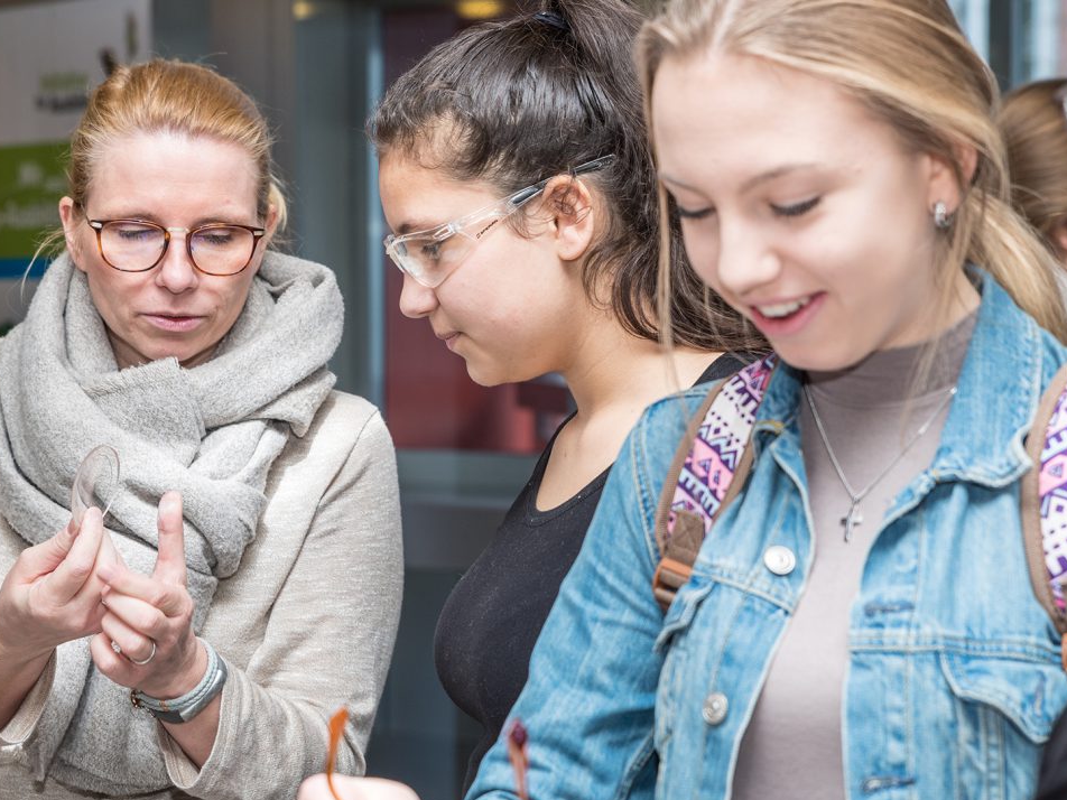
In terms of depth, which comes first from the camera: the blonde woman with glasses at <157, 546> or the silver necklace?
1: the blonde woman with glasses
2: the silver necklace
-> 2
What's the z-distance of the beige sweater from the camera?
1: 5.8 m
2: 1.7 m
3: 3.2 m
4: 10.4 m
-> 2
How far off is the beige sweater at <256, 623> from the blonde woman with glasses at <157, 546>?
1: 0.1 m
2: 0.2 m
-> 1
